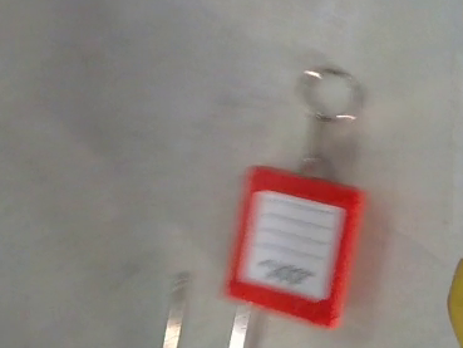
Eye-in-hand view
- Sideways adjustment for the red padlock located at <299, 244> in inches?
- right by 1.2 inches
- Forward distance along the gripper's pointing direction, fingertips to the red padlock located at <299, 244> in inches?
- 2.2 inches
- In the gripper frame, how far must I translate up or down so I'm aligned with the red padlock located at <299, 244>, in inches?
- down by 1.6 inches
